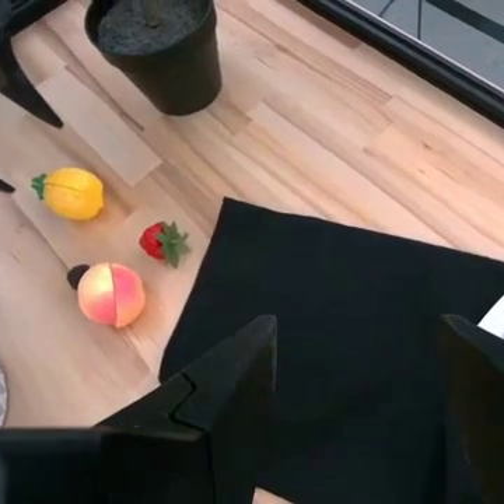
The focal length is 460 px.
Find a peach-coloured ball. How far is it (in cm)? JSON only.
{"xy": [111, 287], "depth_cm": 36.0}
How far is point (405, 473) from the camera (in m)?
0.321
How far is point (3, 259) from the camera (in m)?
0.434
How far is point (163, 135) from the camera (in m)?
0.481
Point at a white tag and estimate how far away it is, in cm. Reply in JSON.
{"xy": [500, 321], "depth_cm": 36.0}
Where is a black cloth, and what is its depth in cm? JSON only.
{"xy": [357, 287], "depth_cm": 38.6}
